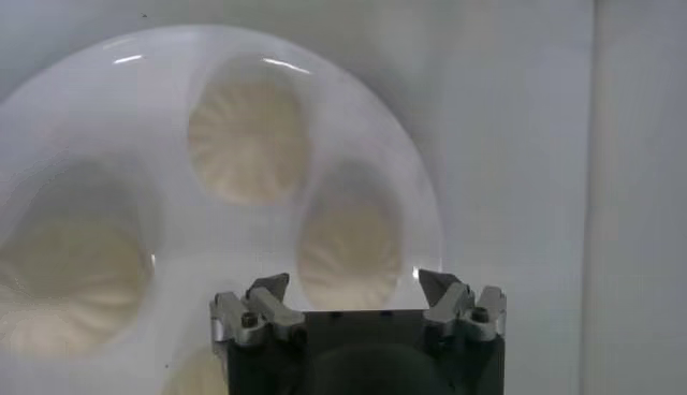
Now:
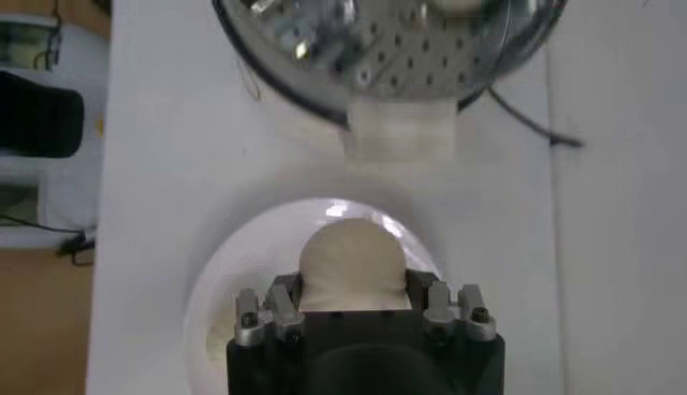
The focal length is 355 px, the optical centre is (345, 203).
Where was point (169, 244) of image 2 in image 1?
out of view
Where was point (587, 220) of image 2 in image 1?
[638, 104]
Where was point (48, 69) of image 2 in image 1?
out of view
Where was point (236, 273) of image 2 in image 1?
[60, 161]
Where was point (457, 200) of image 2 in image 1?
[456, 62]
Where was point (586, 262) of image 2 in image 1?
[631, 165]
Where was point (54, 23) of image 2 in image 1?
out of view
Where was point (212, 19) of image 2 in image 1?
out of view
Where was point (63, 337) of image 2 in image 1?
out of view
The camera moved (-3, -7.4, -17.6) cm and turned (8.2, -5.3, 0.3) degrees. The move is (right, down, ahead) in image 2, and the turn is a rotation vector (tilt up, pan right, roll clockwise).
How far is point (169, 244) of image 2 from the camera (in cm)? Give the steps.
In image 1: out of view, so can't triangulate
Depth ≈ 41.5 cm
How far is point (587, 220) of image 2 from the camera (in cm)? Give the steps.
In image 1: (638, 104)
Lens distortion: small
Without the rotation = (638, 104) rotated by (-8.2, 5.3, -0.3) degrees = (687, 149)
Disparity in x = 687 - 587 = 100 px
Pixels from centre = 687 - 345 = 342 px
Depth = (focal length · move right - pixels from centre · move ahead) / disparity = (355 · (-3) - 342 · (-17.6)) / 100 = (-1065 - (-6019.2)) / 100 = 4954.2 / 100 = 49.5 cm
